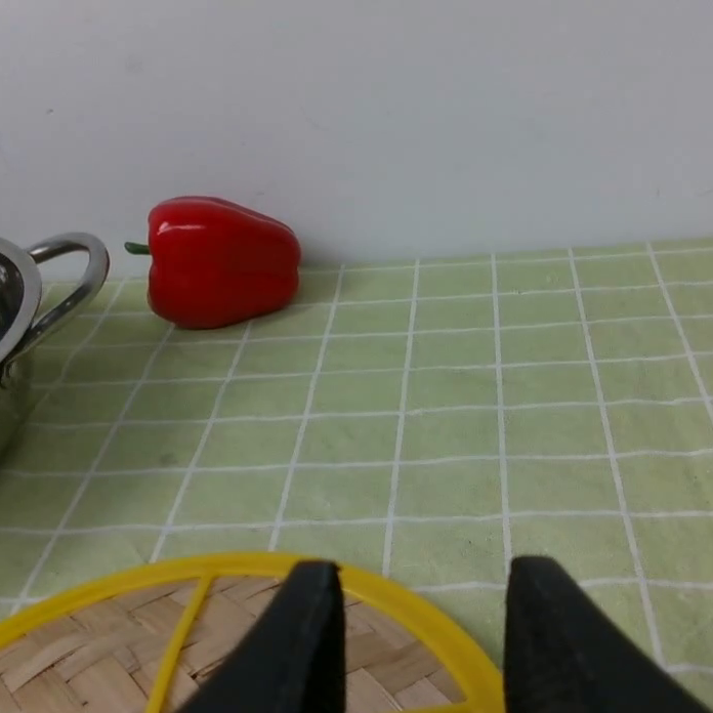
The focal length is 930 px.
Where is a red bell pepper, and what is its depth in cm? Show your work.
Location: (222, 273)
Opposite edges: (152, 262), (298, 262)
Size in the image = 298 - 152 = 146 px
True size: about 8.3 cm
Depth = focal length * true size / size in the image = 930 * 8.3 / 146 = 52.9 cm
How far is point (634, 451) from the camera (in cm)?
36.7
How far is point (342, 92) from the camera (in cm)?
51.7
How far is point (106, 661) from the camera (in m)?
0.282
